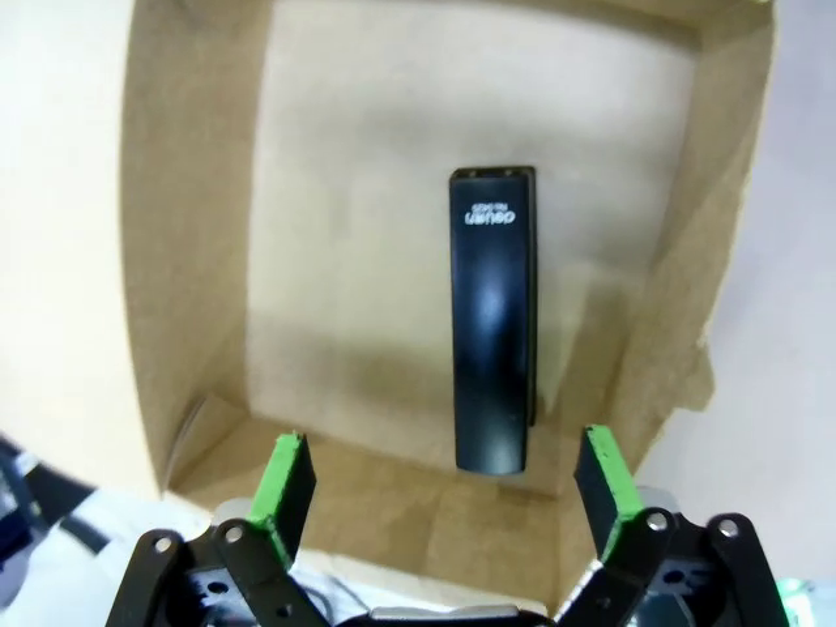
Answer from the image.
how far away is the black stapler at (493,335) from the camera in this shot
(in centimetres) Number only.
16.9

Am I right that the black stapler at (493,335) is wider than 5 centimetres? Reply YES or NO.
NO

